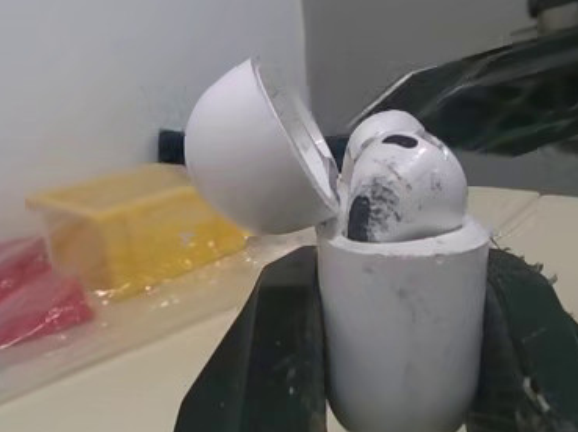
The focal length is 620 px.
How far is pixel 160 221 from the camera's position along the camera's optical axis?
0.51 metres

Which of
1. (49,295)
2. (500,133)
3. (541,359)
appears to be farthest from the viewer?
(49,295)

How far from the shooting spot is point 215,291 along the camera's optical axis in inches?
19.60

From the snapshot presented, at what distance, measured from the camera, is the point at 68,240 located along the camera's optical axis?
1.617 ft

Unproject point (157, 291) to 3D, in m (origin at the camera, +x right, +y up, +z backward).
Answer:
(-0.101, -0.059, -0.485)

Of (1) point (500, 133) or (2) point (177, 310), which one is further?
(2) point (177, 310)

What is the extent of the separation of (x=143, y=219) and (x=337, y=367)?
0.45 m

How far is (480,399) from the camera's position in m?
0.07

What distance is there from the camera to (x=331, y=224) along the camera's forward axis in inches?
2.96

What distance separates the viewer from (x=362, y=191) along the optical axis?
71mm

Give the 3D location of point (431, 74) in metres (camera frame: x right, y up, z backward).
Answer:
(0.034, 0.034, -0.145)

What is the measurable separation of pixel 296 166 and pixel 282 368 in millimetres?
23

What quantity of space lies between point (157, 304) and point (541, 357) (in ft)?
1.41

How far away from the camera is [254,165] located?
72 mm

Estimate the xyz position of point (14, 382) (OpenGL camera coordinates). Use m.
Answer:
(-0.168, -0.102, -0.391)

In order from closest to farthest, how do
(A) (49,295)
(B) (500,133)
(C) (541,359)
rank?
(C) (541,359)
(B) (500,133)
(A) (49,295)

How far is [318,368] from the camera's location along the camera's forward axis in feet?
0.22

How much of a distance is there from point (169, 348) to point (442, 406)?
385 millimetres

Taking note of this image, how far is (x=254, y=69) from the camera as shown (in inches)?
2.96

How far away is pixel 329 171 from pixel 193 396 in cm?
3.1

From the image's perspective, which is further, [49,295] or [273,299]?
[49,295]

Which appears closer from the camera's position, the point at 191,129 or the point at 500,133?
the point at 191,129

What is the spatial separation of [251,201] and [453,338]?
2.9 centimetres
